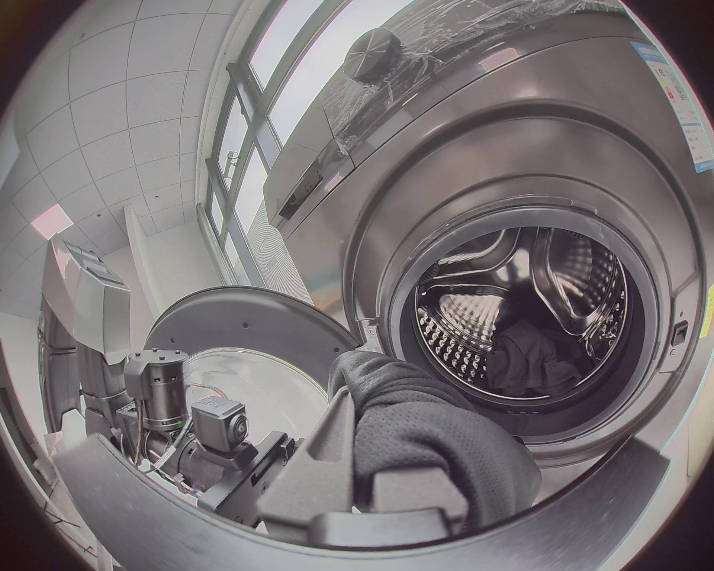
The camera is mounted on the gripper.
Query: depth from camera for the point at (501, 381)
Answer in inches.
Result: 10.3 inches from the camera.
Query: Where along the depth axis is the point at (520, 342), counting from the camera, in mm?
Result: Depth: 267 millimetres.
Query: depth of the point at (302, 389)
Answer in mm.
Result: The camera is 248 millimetres from the point at (302, 389).
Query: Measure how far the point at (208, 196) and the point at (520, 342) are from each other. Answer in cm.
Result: Roughly 415.7 centimetres in a straight line.
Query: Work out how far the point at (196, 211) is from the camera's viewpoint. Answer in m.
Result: About 2.919 metres.
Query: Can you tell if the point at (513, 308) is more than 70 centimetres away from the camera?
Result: No.
